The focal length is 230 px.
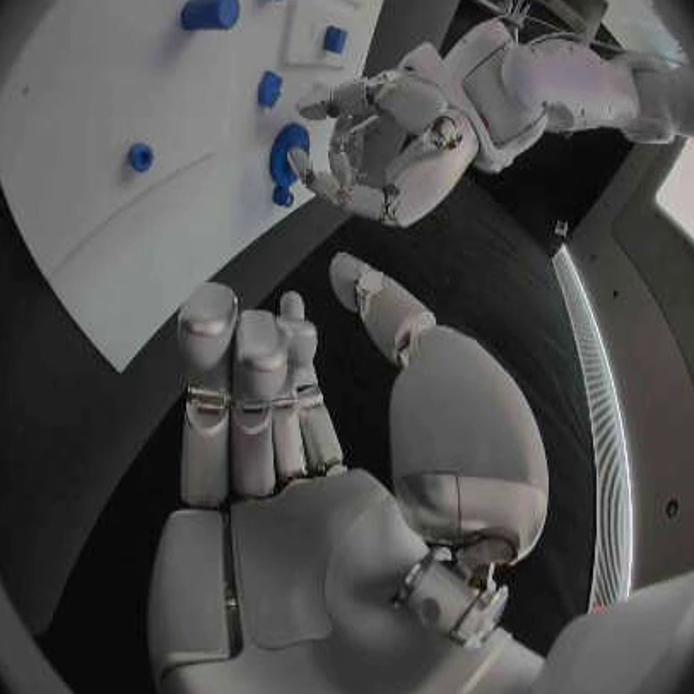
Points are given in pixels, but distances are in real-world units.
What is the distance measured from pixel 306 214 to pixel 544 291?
7.472 ft

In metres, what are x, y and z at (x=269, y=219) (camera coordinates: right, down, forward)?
(-0.099, -0.129, 0.266)

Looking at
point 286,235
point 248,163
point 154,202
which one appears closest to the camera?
point 154,202

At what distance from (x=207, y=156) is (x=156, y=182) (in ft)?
0.15

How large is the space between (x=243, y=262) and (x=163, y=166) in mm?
175

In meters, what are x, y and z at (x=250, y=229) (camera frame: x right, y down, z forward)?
(-0.113, -0.109, 0.243)

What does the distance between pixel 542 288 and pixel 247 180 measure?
242.7cm

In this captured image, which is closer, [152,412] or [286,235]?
[152,412]

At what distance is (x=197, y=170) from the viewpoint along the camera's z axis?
13.6 cm

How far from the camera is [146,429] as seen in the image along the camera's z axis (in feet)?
0.75

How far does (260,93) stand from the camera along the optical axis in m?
0.14

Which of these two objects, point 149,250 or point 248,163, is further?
point 248,163

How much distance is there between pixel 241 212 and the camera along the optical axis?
8.43 inches

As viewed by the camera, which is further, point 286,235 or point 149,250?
point 286,235

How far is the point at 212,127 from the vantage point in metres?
0.12

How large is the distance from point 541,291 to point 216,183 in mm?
2353

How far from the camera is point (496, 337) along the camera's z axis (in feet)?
3.52

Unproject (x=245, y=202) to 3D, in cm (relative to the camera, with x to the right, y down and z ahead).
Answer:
(-10.7, -12.1, 21.0)

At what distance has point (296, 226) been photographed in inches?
14.14

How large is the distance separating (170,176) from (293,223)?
242 mm

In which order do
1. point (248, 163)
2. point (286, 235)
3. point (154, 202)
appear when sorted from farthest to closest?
point (286, 235) → point (248, 163) → point (154, 202)

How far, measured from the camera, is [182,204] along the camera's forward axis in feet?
0.46

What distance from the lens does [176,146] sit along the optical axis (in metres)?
0.10
